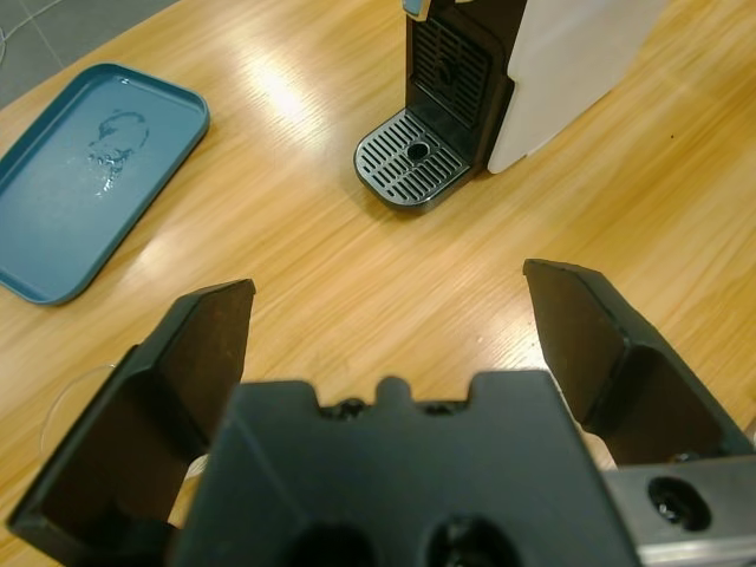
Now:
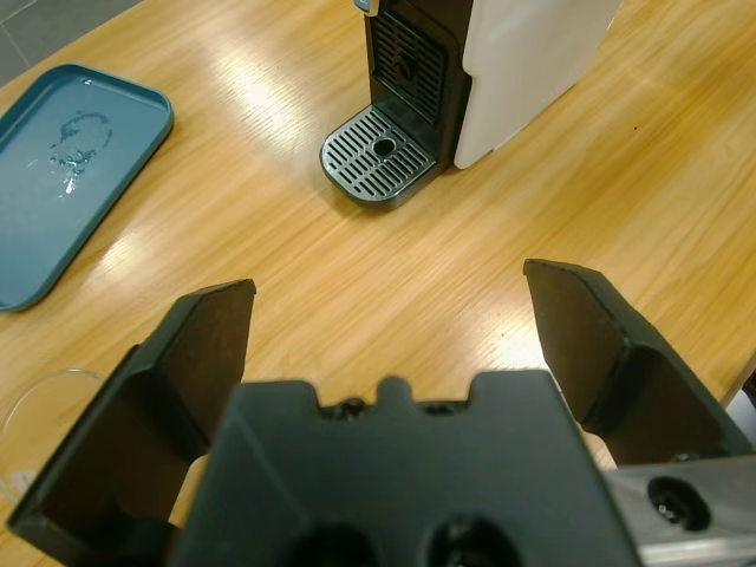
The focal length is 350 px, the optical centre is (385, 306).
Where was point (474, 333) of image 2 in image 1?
[504, 341]
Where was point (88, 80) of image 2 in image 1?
[124, 79]
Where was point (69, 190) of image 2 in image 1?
[106, 188]
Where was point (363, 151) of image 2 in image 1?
[396, 155]
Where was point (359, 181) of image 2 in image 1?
[392, 185]
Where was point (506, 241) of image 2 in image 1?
[538, 249]
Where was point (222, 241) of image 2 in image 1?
[255, 242]
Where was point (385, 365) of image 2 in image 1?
[413, 371]
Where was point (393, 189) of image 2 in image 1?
[426, 194]
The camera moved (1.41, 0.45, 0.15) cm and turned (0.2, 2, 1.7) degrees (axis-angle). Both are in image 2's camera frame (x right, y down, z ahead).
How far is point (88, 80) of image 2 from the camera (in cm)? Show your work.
Match in image 1: (124, 79)
Lens distortion: too large to triangulate
Depth ≈ 35.1 cm
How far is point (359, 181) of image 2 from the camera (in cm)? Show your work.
Match in image 1: (392, 185)
Lens distortion: small
With the camera's turn undone = (392, 185) rotated by (-0.2, -2, -1.7) degrees = (376, 186)
Disparity in x = 376 - 359 = 17 px
Pixels from centre = 376 - 385 = -9 px
Depth = (focal length * move right - pixels from centre * move ahead) / disparity = (350 * 1.41 - (-9) * 0.15) / 17 = (493.5 - (-1.35)) / 17 = 494.85 / 17 = 29.1 cm
